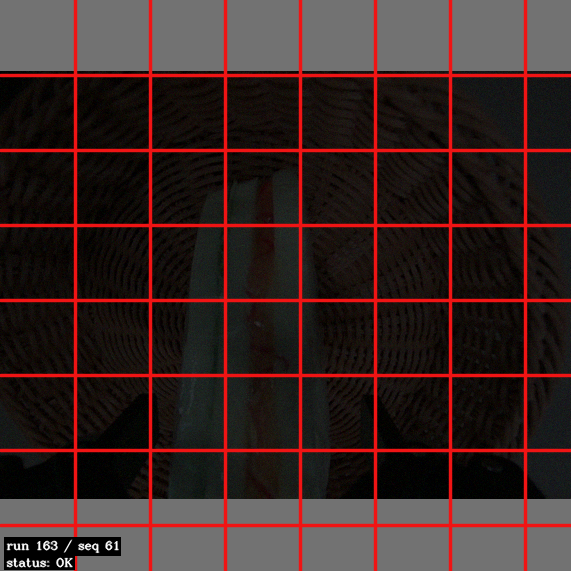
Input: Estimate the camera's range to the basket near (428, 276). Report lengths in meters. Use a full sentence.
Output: From the look of it, the basket near (428, 276) is 0.186 m from the camera.
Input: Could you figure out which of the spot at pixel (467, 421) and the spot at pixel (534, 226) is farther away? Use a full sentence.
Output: Comparing the spot at pixel (534, 226) and the spot at pixel (467, 421), the more distant object is the spot at pixel (467, 421).
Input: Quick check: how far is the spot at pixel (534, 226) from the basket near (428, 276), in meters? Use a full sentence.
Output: Going straight from the spot at pixel (534, 226) to the basket near (428, 276) covers 0.059 m.
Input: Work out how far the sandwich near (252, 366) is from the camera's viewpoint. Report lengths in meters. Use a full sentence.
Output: Relative to the camera, the sandwich near (252, 366) sits at a depth of 0.125 m.
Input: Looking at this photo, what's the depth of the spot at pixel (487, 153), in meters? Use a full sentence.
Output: The spot at pixel (487, 153) appears at a camera distance of 0.126 m.
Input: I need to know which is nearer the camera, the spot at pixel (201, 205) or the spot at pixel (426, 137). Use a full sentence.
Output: Between the spot at pixel (201, 205) and the spot at pixel (426, 137), the one closer to the camera is the spot at pixel (426, 137).
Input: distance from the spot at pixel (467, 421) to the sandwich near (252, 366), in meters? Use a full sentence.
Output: The spot at pixel (467, 421) and the sandwich near (252, 366) are 0.130 m apart.
